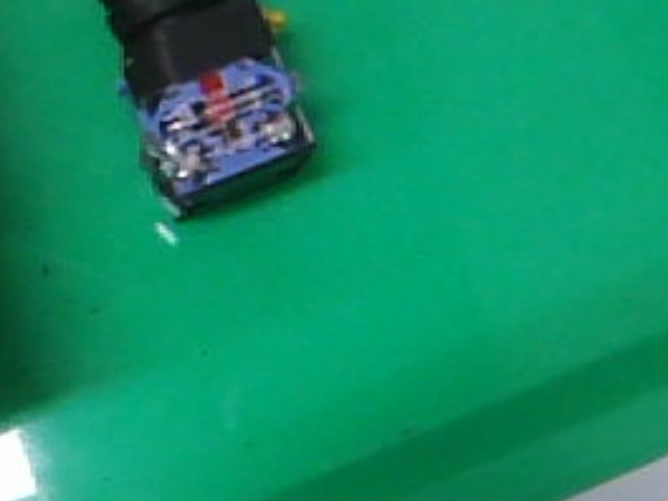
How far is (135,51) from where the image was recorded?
0.913 feet

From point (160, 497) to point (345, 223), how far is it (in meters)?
0.079

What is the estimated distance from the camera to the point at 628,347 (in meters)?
0.301

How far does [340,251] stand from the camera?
11.82 inches

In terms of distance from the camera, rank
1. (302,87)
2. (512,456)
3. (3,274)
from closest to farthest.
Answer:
(512,456), (3,274), (302,87)

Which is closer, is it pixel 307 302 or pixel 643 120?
pixel 307 302

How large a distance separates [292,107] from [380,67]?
0.139 feet

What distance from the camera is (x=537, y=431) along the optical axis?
270mm

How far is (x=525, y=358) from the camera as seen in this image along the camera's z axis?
0.299 m

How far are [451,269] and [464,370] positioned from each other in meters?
0.024

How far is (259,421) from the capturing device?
288 millimetres

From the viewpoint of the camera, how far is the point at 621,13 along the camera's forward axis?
0.323 metres

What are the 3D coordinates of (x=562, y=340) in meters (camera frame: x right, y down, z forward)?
(0.054, 0.022, 0.301)

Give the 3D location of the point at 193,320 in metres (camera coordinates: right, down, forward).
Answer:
(-0.033, 0.016, 0.292)

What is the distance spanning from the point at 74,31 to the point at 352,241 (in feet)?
0.279

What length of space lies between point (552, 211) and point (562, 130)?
0.067 feet

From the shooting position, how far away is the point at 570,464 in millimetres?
266

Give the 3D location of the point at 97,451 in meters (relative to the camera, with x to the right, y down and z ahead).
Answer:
(-0.054, 0.046, 0.281)

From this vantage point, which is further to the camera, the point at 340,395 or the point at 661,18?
the point at 661,18

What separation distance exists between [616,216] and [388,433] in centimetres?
7.7

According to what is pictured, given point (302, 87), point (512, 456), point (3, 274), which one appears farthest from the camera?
point (302, 87)

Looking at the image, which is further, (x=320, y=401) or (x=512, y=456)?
(x=320, y=401)

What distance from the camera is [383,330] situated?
0.973ft
